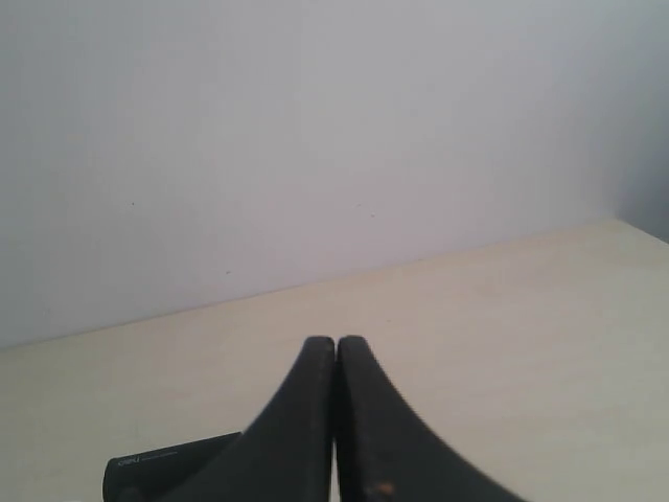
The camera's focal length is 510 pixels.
What's the camera's distance to the spot at pixel column 316, row 36 (meters)? Format: JSON
=> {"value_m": 0.555}
Judging by depth only, is the spot at pixel column 236, row 412 nearer to the viewer than the spot at pixel column 474, row 224? Format: JSON
=> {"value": true}
Checking: how far is the spot at pixel column 127, row 357 from my camera right now (meters)? Format: JSON
=> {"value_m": 0.595}
Farther one, the spot at pixel column 458, row 329 or the spot at pixel column 113, row 316? Format: JSON
=> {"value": "spot at pixel column 113, row 316"}
Would you say the spot at pixel column 39, row 480 sits under 0.77 m away from the camera? Format: JSON
=> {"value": true}
